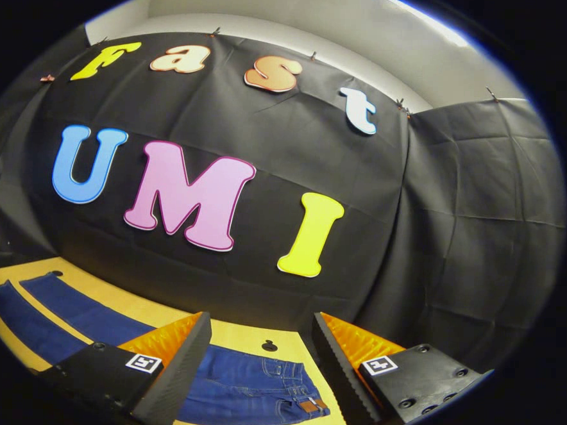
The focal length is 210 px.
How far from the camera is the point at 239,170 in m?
0.60

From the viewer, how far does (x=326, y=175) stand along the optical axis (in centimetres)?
69.0

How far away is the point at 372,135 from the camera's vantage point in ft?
2.58

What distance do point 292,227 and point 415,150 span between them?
30.72 inches

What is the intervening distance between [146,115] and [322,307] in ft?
3.37

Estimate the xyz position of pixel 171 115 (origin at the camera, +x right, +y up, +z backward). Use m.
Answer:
(-0.364, 0.383, -0.548)

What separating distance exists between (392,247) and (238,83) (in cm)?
95.1

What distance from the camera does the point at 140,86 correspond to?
49.7 centimetres

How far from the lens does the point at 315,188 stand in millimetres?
675

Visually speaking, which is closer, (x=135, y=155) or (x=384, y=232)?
(x=135, y=155)

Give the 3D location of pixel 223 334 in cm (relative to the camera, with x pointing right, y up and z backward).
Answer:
(-18.0, -44.2, -52.4)

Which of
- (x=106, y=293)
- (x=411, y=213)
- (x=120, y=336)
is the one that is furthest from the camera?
(x=411, y=213)

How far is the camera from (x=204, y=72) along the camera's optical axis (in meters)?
0.57

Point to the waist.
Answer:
(290,386)

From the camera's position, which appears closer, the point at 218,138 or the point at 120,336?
the point at 120,336

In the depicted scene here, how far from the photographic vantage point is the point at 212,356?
381 mm

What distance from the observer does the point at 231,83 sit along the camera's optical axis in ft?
1.98

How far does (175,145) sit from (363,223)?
2.370ft
